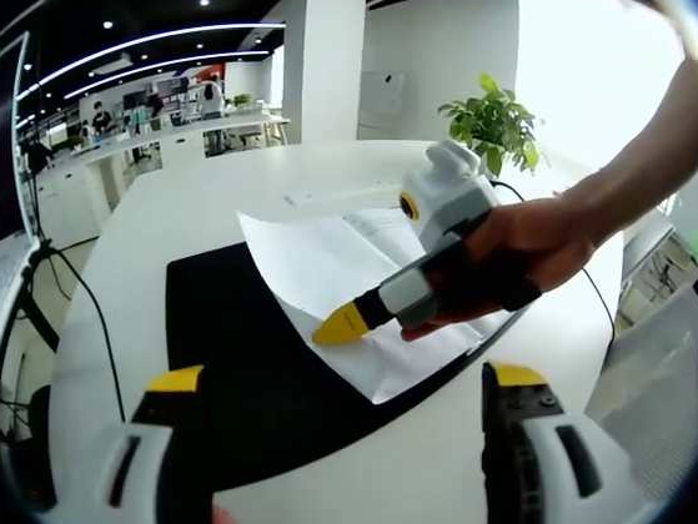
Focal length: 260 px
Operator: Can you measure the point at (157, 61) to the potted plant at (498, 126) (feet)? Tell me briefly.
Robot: approx 24.4 feet
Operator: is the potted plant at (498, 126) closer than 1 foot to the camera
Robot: no
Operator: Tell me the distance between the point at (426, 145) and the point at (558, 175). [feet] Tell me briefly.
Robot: Straight line: 3.2 feet.
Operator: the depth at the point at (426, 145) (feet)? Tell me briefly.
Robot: 4.1 feet, roughly.
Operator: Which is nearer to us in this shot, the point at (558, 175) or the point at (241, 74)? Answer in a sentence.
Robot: The point at (558, 175) is nearer.
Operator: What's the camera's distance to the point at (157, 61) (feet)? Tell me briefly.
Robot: Looks like 12.1 feet.
